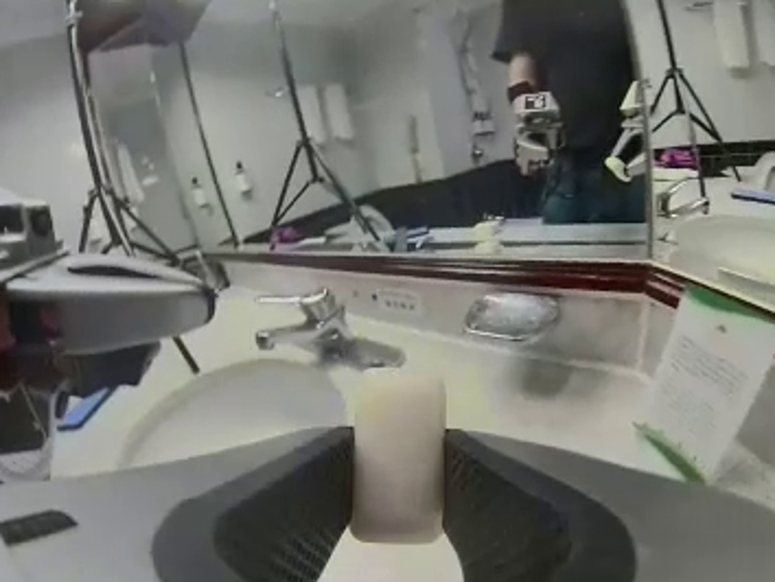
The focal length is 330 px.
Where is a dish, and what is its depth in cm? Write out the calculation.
Position in the image: (515, 316)
Edges: (467, 312), (557, 321)
Span in the image = √((557 - 467)² + (321 - 312)²) = 90 px
Real span ≈ 10.6 cm
Distance = focal length · real span / span in the image = 330 · 10.6 / 90 = 38.9 cm
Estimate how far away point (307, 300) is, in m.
0.507
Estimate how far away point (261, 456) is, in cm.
8.0
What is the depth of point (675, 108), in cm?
93.7
